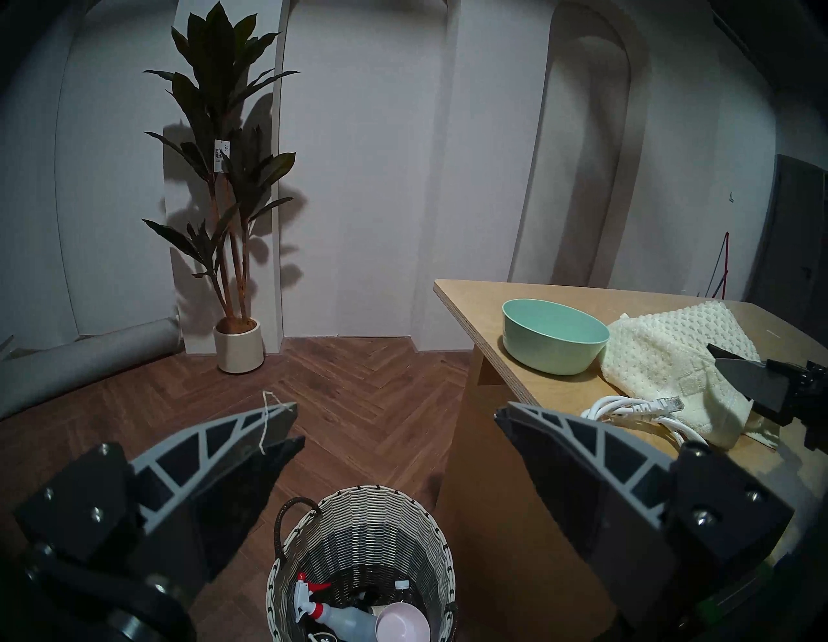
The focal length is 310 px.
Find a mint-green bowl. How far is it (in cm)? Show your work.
Pixel: (550, 337)
Edges: (503, 322), (598, 352)
Apparent size = sqrt((598 - 503)^2 + (352 - 322)^2) = 100 px
Real size ≈ 10.2 cm
Depth = focal length * real size / apparent size = 310 * 10.2 / 100 = 31.6 cm
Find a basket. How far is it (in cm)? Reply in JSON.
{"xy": [363, 536], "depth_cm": 64.5}
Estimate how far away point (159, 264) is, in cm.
152.8
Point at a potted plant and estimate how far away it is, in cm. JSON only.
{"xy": [220, 50], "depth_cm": 87.6}
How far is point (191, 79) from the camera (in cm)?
108.9
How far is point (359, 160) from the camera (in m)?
1.58
